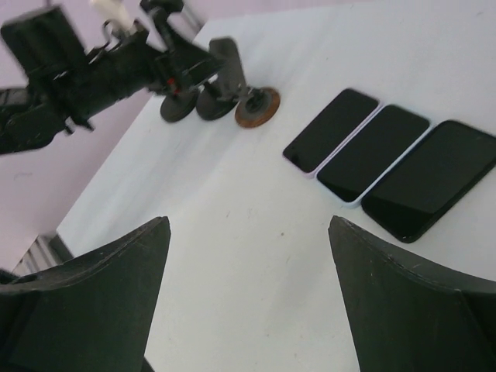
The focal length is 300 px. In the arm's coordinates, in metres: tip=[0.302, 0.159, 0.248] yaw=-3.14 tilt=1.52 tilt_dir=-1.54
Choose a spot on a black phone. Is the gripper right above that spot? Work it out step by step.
Black phone: at (453, 158)
Spot straight below the gripper: (362, 318)
Offset right in the image ~ 0.135 m
Offset up in the image ~ 0.150 m
Image right, in the arm's axes = (cos(yaw), sin(yaw)) = (cos(-3.14), sin(-3.14)) = (-1.000, -0.002)
Image up, in the arm's axes = (-sin(yaw), cos(yaw)) = (0.002, -1.000)
Move = offset right * image right + offset up * image up = 0.135 * (-1.000, -0.002) + 0.150 * (0.002, -1.000) = (-0.135, -0.150) m
New position = tip + move = (0.302, 0.159) + (-0.135, -0.150) = (0.167, 0.009) m
Distance to move = sqrt((-0.135)**2 + (-0.150)**2) = 0.202 m
Lined up (within 0.02 m)? 0.202 >= 0.02, so no
